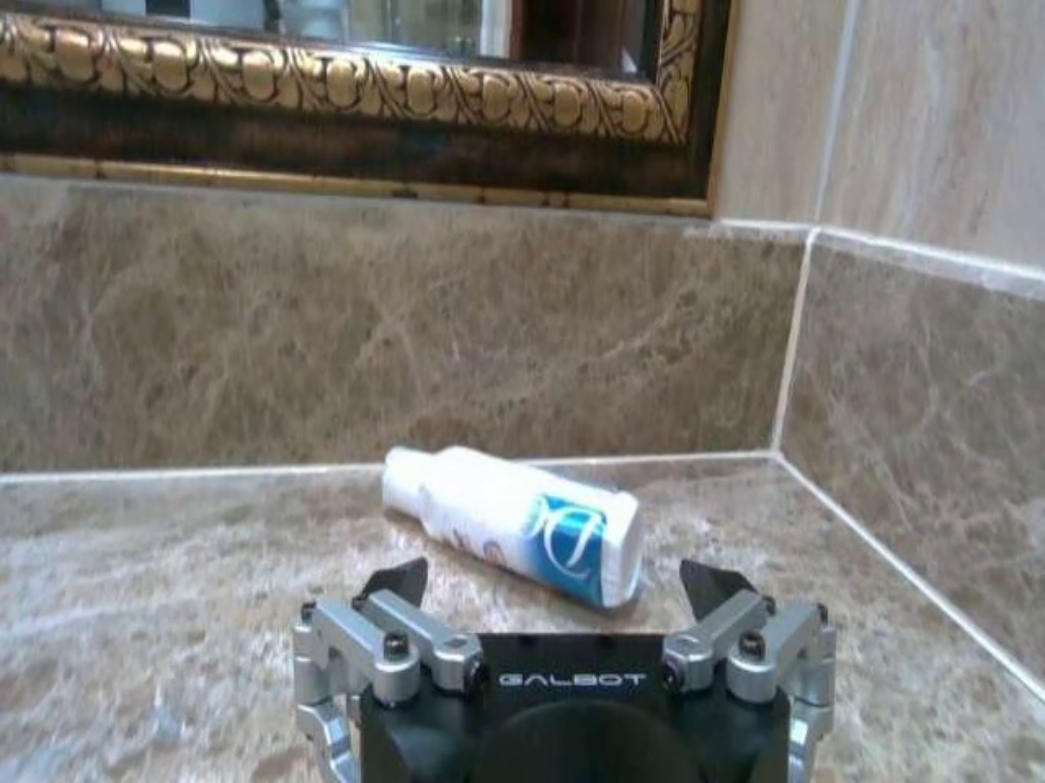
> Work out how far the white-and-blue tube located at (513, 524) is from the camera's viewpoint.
24.1 centimetres
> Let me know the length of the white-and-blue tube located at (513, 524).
13.9 centimetres
